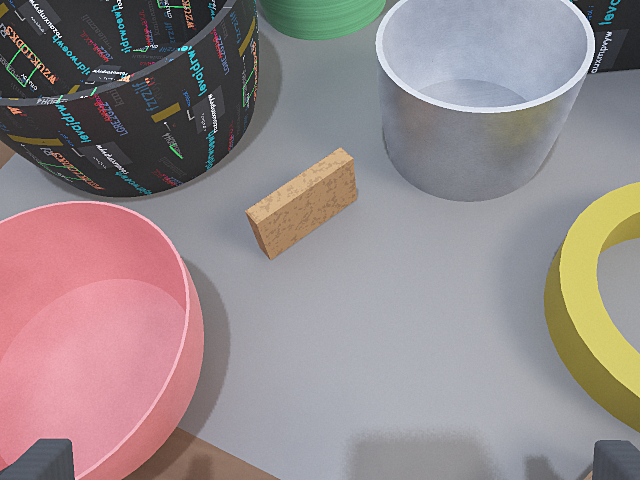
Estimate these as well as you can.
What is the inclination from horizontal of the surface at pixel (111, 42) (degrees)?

about 72 degrees

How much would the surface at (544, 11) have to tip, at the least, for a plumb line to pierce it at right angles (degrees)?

about 89 degrees

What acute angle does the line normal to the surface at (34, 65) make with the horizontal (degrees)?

about 13 degrees

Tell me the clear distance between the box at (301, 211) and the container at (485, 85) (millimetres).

about 22 mm

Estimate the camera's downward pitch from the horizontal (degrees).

about 57 degrees

